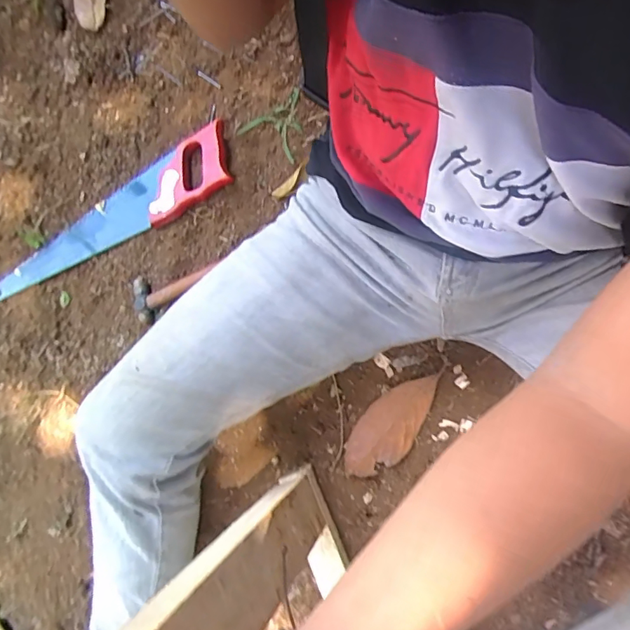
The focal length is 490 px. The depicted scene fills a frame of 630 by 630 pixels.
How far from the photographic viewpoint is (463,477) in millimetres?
240

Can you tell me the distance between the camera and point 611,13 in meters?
0.190

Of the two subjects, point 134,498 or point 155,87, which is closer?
point 134,498

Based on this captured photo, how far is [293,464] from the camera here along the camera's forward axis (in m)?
0.599

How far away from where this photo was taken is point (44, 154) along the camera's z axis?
820 mm

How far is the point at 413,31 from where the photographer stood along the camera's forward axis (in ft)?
0.819

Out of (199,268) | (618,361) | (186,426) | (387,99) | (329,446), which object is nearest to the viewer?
(618,361)

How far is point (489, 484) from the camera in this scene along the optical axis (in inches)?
8.88

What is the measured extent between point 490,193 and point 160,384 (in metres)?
0.340

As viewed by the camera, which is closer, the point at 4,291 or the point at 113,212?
the point at 113,212

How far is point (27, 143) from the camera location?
0.833 m

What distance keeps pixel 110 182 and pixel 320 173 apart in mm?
424

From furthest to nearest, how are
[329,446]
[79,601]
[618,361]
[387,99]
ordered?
[79,601]
[329,446]
[387,99]
[618,361]

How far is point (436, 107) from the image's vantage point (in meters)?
0.288

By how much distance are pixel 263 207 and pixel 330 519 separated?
16.10 inches

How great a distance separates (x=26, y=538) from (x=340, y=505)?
0.589 meters

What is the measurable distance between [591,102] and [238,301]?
13.39 inches

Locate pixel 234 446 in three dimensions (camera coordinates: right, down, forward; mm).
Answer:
(-102, 170, 631)

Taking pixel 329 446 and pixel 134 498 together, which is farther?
pixel 329 446

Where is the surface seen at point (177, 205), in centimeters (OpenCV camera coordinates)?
(-18.3, -14.7, 67.5)

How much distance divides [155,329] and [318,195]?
213 millimetres

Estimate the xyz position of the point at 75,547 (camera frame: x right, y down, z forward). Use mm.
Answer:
(-358, 352, 755)

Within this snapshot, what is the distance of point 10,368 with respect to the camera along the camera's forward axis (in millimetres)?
827
